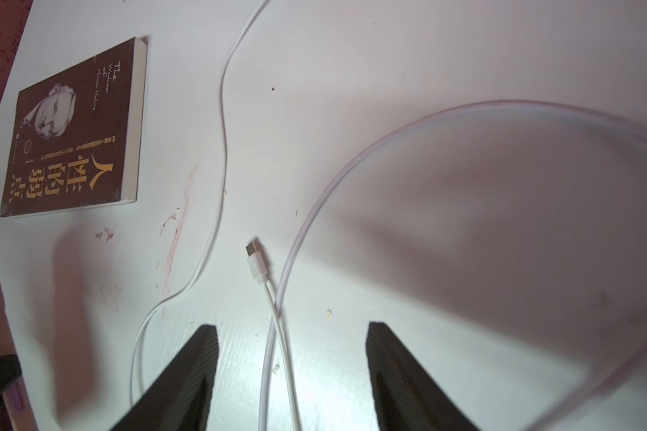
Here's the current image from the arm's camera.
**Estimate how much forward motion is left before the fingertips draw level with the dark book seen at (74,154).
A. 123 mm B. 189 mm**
B

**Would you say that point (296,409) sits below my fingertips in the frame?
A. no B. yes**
B

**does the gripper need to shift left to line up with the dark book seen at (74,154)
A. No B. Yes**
B

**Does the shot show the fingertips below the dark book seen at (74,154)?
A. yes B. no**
A

